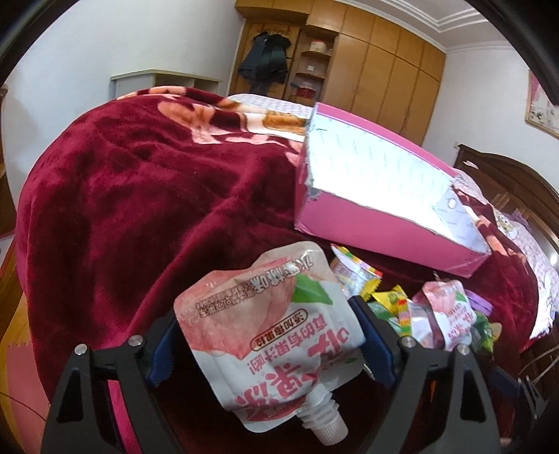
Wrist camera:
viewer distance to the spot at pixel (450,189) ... 0.270 metres.
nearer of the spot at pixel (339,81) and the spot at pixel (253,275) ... The spot at pixel (253,275).
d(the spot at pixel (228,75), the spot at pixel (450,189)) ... 3.524 metres.
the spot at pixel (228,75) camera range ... 2.588 metres.
